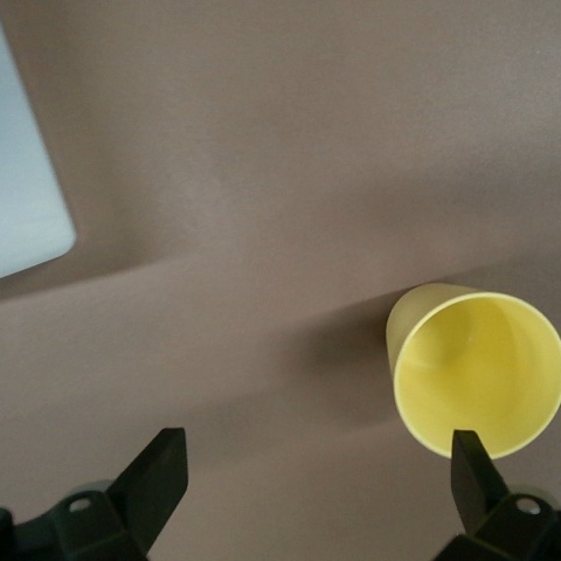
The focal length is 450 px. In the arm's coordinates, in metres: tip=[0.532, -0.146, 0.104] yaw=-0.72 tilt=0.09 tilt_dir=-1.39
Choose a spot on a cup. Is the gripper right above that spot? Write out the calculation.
Cup: at (479, 374)
Going straight down, the gripper lands at: (317, 364)
Error right in the image ≈ 0.089 m
Error up in the image ≈ -0.002 m
Image right, in the arm's axes = (cos(yaw), sin(yaw)) = (cos(-0.72), sin(-0.72)) = (0.752, -0.659)
Image up, in the arm's axes = (-sin(yaw), cos(yaw)) = (0.659, 0.752)
Move = error right × image right + error up × image up = 0.089 × (0.752, -0.659) + (-0.002) × (0.659, 0.752) = (0.066, -0.060) m
New position = tip + move = (0.532, -0.146) + (0.066, -0.060) = (0.598, -0.206) m
Length of the move = √(0.066² + (-0.060)²) = 0.089 m
Lined up (within 0.02 m)? 0.089 ≥ 0.02, so no
